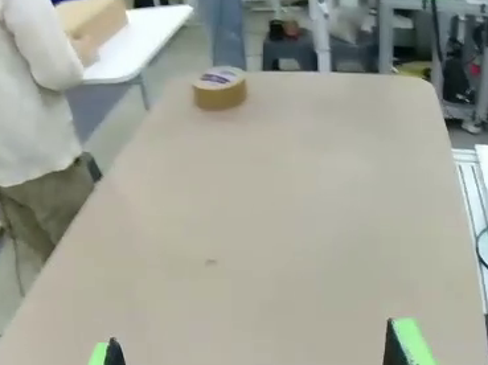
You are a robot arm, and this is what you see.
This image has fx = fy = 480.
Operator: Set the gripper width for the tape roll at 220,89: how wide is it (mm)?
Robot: 106 millimetres
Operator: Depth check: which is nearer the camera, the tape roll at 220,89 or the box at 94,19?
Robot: The tape roll
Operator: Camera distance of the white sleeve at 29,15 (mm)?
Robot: 838 millimetres
